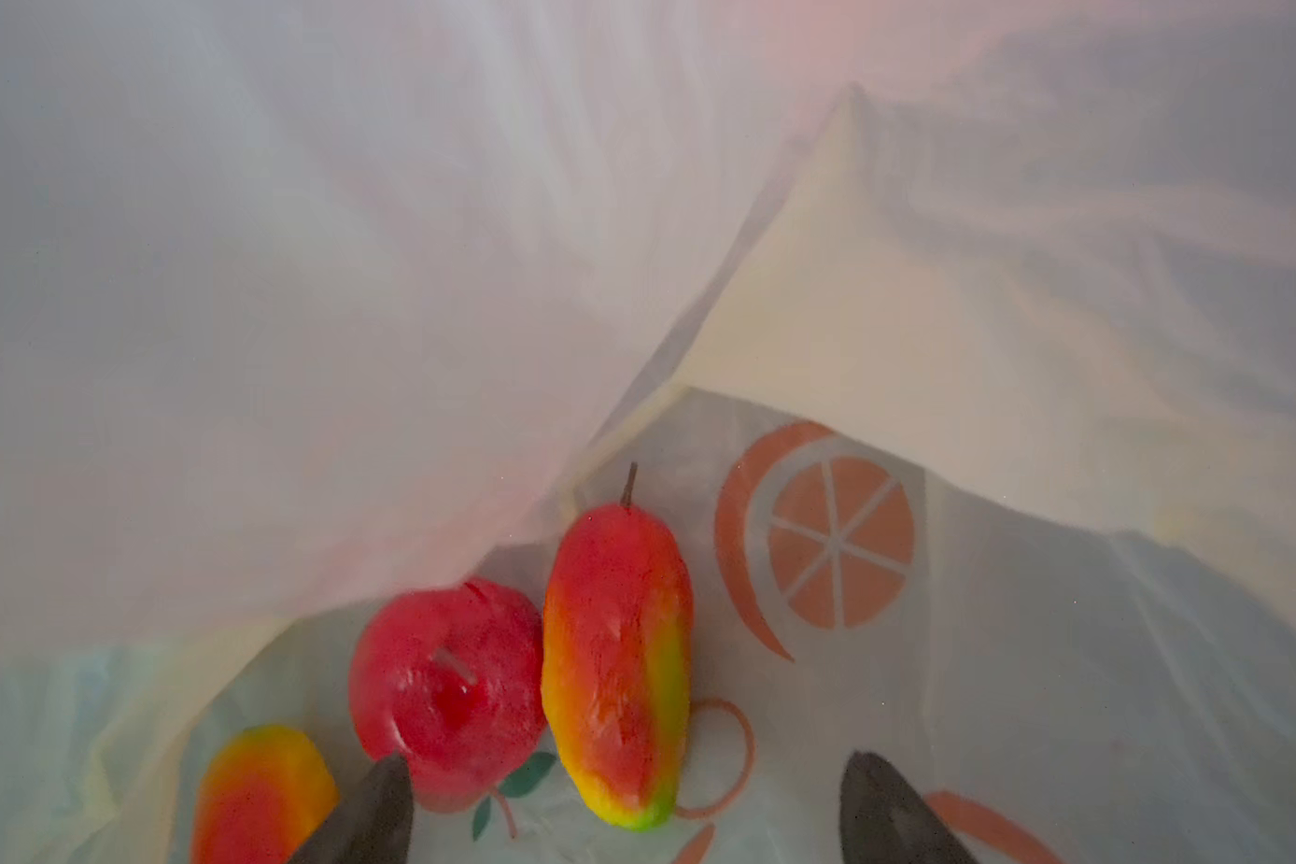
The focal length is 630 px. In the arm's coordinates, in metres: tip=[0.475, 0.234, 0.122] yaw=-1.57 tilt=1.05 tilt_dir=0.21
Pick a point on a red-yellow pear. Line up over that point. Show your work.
Red-yellow pear: pixel (616, 665)
Where the gripper would land: (751, 808)
Error right in the image: about -0.030 m
Error up in the image: about 0.033 m
Image right, in the arm's axes = (cos(yaw), sin(yaw)) = (cos(-1.57), sin(-1.57)) = (0.001, -1.000)
Image up, in the arm's axes = (-sin(yaw), cos(yaw)) = (1.000, 0.001)
Move = error right * image right + error up * image up = -0.030 * (0.001, -1.000) + 0.033 * (1.000, 0.001) = (0.033, 0.030) m
New position = tip + move = (0.475, 0.234) + (0.033, 0.030) = (0.508, 0.264) m
Length of the move = sqrt(0.033^2 + 0.030^2) = 0.045 m
Lined up before the move (within 0.02 m)? 0.045 >= 0.02, so no
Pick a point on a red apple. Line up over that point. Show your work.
Red apple: pixel (447, 694)
Where the gripper would land: (751, 808)
Error right in the image: about -0.086 m
Error up in the image: about 0.028 m
Image right, in the arm's axes = (cos(yaw), sin(yaw)) = (cos(-1.57), sin(-1.57)) = (0.001, -1.000)
Image up, in the arm's axes = (-sin(yaw), cos(yaw)) = (1.000, 0.001)
Move = error right * image right + error up * image up = -0.086 * (0.001, -1.000) + 0.028 * (1.000, 0.001) = (0.028, 0.086) m
New position = tip + move = (0.475, 0.234) + (0.028, 0.086) = (0.503, 0.320) m
Length of the move = sqrt(0.028^2 + 0.086^2) = 0.090 m
Lined up before the move (within 0.02 m)? 0.090 >= 0.02, so no
